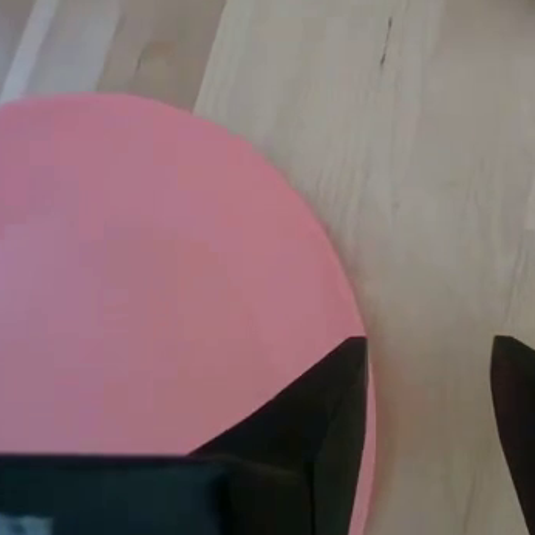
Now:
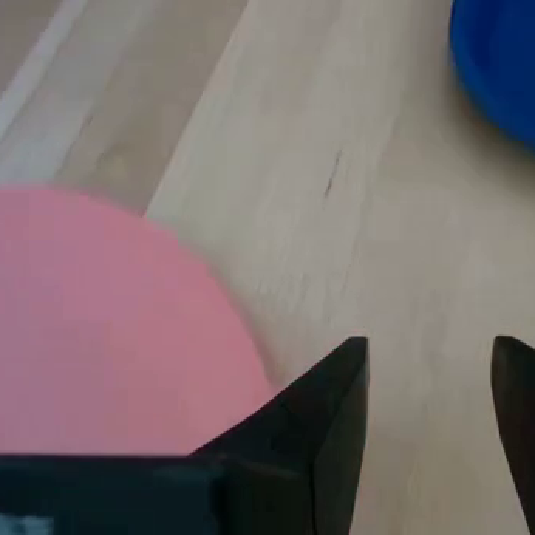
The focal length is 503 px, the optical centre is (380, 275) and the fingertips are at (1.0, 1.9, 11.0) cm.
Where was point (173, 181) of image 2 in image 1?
[216, 76]
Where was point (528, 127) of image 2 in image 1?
out of view
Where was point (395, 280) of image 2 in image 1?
[461, 157]
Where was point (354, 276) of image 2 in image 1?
[417, 156]
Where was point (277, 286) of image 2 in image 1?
[338, 174]
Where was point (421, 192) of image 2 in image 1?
[485, 54]
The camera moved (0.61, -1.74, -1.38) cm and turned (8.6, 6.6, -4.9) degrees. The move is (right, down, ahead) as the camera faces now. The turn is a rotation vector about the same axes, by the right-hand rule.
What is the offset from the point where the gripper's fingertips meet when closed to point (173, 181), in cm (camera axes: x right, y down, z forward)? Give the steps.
Match in image 1: (216, 76)
Lens distortion: small
With the camera's turn undone = (216, 76) rotated by (-8.6, -6.6, 4.9) degrees = (174, 137)
Shift in y = 137 - 181 = -44 px
Pixels from centre = 137 - 275 = -138 px
Depth = (focal length × move down - pixels from centre × move ahead) / shift = (503 × (-1.74) - (-138) × (-1.38)) / (-44) = (-875.22 - 190.44) / (-44) = -1065.66 / (-44) = 24.2 cm
Right of the camera = (x - centre x) × depth / focal length = (173 - 380) × 24.2 / 503 = -10.0 cm
Down from the camera = (y - centre y) × depth / focal length = (181 - 275) × 24.2 / 503 = -4.5 cm
Offset = (right, down, depth) - fingertips = (-10.0, -4.5, 24.2) - (1.0, 1.9, 11.0) = (-11.0, -6.4, 13.2) cm
Between the fingers? no
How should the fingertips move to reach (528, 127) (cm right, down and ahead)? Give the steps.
Match in image 1: out of view, so can't triangulate
Depth by eye ≈ 21.7 cm
Right of the camera = (x - centre x) × depth / focal length = (528 - 380) × 21.7 / 503 = 6.4 cm
Down from the camera = (y - centre y) × depth / focal length = (127 - 275) × 21.7 / 503 = -6.4 cm
Offset = (right, down, depth) - fingertips = (6.4, -6.4, 21.7) - (1.0, 1.9, 11.0) = (5.4, -8.3, 10.7) cm
Between the fingers? no
